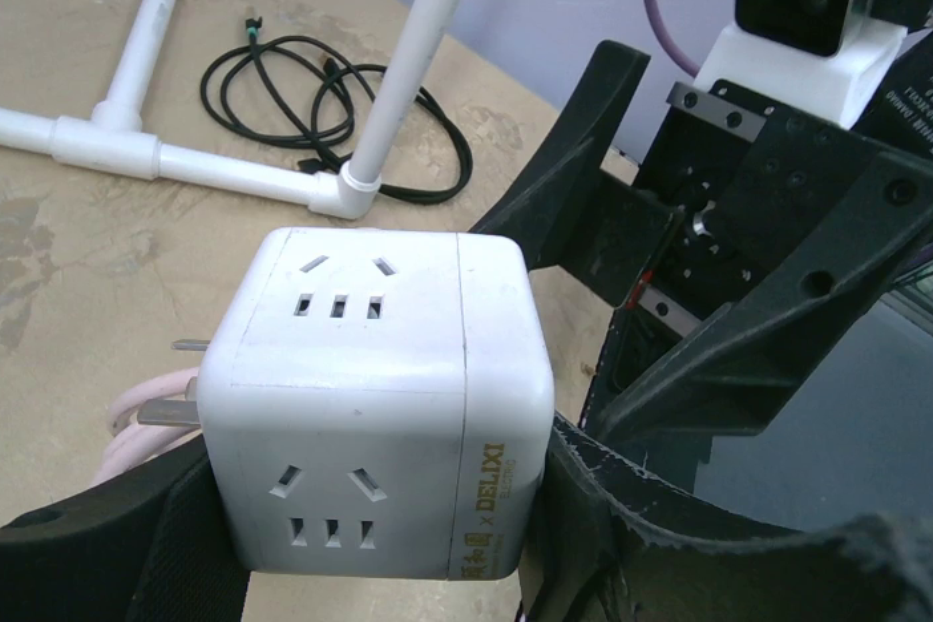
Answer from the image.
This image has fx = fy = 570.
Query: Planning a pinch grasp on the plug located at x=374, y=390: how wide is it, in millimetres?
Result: 55 millimetres.
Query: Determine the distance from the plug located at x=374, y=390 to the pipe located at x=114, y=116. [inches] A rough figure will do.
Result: 17 inches.
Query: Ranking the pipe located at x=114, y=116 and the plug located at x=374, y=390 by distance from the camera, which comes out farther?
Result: The pipe.
